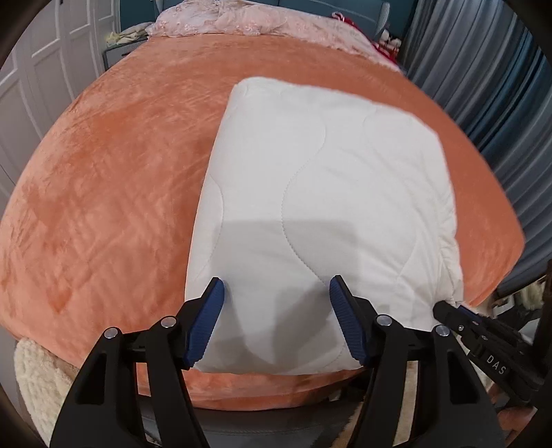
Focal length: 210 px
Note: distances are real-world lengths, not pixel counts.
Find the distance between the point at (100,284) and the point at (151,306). Approximately 74mm
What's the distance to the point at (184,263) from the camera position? Approximately 214mm
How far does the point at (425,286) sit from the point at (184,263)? Approximately 235mm
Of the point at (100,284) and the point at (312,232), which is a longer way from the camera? The point at (100,284)
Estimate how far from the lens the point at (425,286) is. Approximately 137mm
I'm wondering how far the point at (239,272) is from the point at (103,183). Approximately 284mm
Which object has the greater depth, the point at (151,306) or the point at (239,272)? The point at (151,306)
